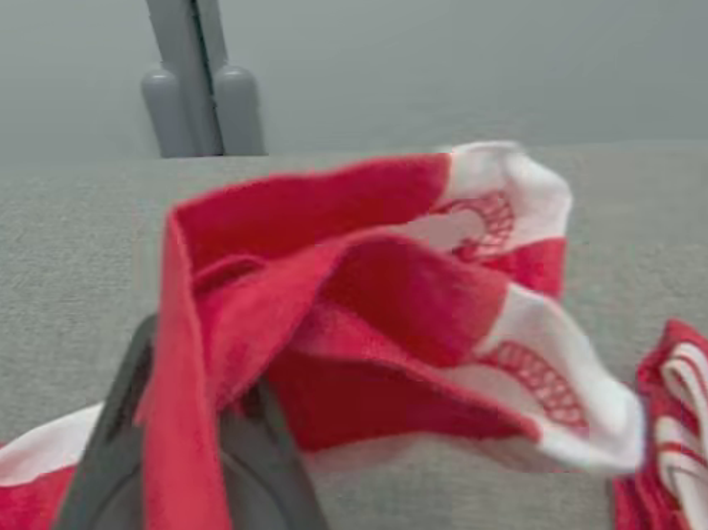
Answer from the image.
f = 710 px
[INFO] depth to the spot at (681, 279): 29.9 cm
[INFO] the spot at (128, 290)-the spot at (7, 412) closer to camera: The spot at (7, 412)
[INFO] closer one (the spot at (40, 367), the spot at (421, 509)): The spot at (421, 509)
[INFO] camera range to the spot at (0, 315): 29.9 cm
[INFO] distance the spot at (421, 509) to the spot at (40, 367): 15.7 cm
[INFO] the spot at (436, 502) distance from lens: 22.6 cm
